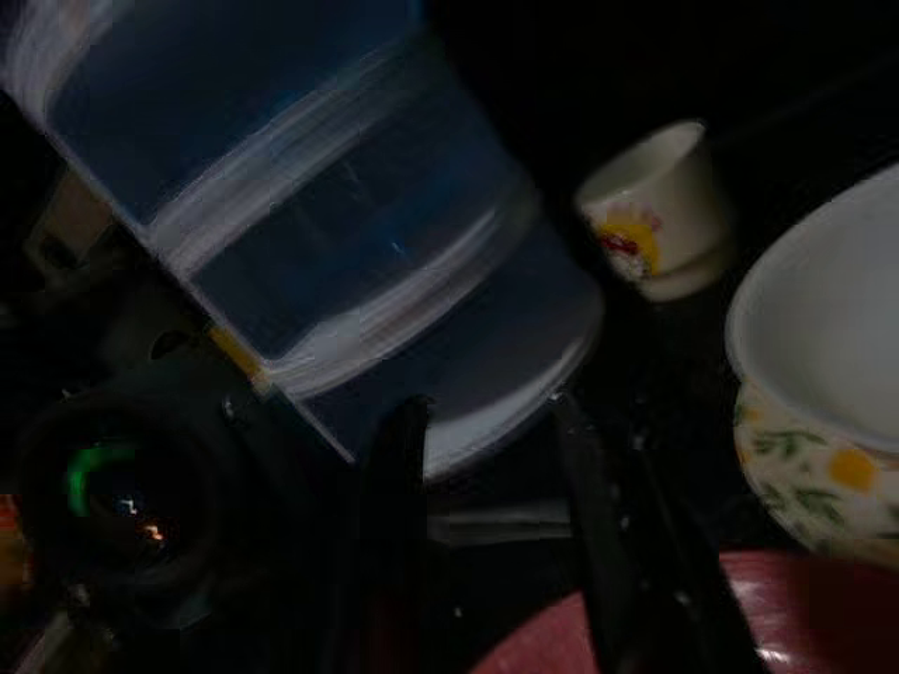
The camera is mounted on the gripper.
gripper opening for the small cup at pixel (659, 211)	7.7 centimetres.
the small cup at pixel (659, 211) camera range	33.5 centimetres.
